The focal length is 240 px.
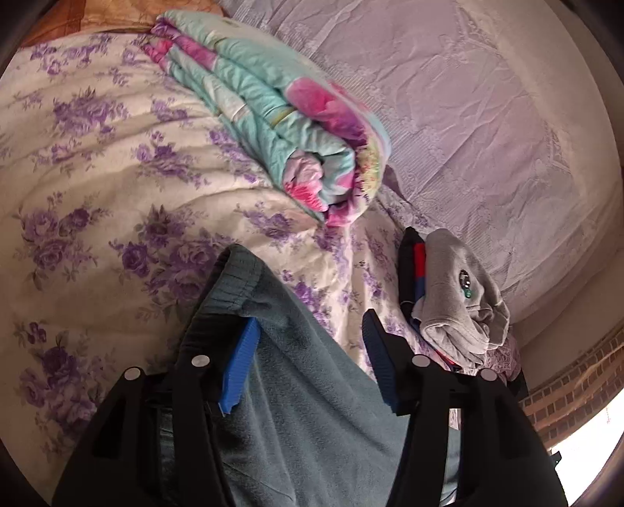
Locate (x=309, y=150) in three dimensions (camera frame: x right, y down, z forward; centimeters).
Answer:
(0.0, -10.9, 23.3)

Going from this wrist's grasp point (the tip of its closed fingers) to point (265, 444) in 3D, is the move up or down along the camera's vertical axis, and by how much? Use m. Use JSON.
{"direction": "down", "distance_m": 0.061}

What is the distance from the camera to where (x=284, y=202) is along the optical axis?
0.23 m

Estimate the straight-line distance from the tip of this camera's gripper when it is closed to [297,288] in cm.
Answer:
4.6

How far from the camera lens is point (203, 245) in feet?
0.46

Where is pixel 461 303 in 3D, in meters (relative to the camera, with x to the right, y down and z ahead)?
(0.223, 0.070, 0.299)

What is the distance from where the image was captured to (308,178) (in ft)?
0.76

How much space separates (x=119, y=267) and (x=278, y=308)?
0.09 meters

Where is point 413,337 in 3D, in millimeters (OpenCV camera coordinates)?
(158, 125, 326)

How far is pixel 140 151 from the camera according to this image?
0.13m

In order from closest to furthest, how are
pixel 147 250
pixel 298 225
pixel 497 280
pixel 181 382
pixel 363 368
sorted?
pixel 181 382 → pixel 147 250 → pixel 363 368 → pixel 298 225 → pixel 497 280

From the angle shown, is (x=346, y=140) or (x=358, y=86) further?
(x=358, y=86)

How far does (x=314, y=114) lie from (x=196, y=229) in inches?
6.82

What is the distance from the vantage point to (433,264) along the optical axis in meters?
0.36

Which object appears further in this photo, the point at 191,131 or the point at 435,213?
the point at 435,213

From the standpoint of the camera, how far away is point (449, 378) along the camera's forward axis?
0.06 meters

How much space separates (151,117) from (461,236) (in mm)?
739

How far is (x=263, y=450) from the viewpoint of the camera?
0.286ft

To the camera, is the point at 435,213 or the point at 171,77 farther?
the point at 435,213

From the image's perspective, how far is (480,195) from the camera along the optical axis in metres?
0.54

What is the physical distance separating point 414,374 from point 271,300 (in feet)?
0.27

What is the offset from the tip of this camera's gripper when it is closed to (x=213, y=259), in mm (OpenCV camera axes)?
(-59, -32, 8)

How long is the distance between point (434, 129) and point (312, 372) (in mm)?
641

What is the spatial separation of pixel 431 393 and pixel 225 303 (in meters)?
0.10

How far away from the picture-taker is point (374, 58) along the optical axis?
1.438 ft

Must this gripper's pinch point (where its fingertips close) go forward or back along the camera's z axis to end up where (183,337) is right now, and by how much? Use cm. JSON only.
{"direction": "back", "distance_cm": 3.4}

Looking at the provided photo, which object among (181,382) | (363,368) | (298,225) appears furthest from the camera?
(298,225)
